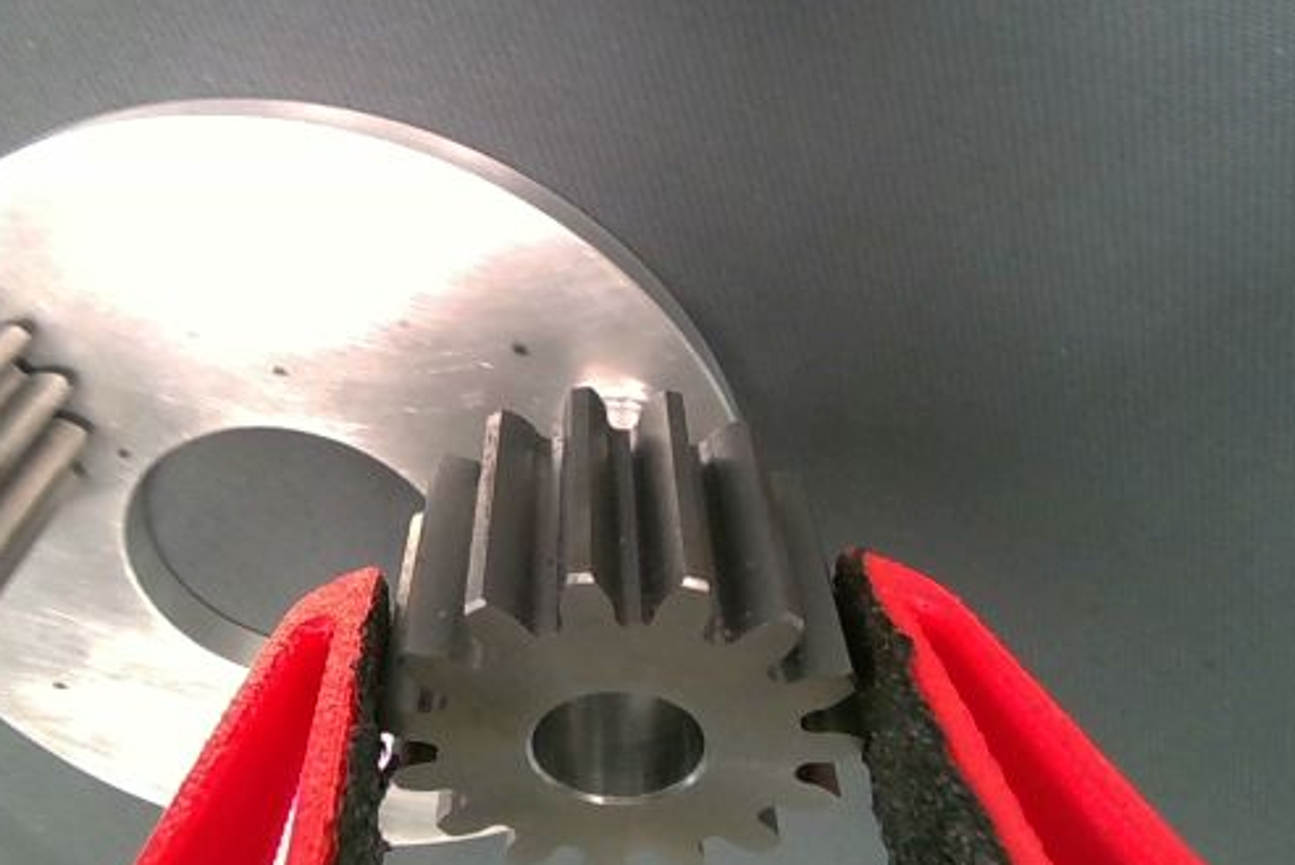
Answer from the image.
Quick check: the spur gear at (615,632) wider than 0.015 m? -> yes
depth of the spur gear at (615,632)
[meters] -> around 0.079 m
